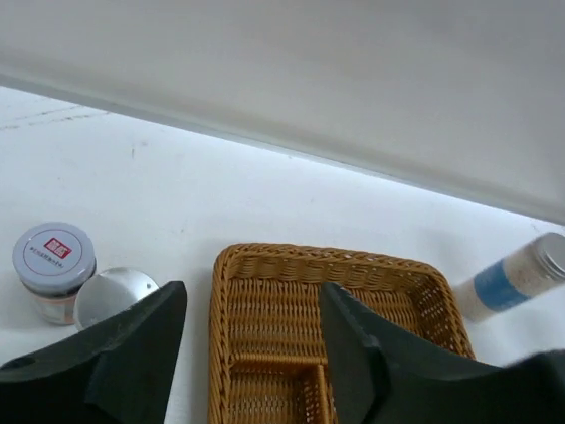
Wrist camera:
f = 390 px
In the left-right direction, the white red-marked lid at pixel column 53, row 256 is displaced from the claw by 6.7 inches to the left.
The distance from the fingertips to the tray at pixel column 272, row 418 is 11.3 inches.
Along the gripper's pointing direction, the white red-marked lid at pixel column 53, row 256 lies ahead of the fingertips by 4.6 inches.
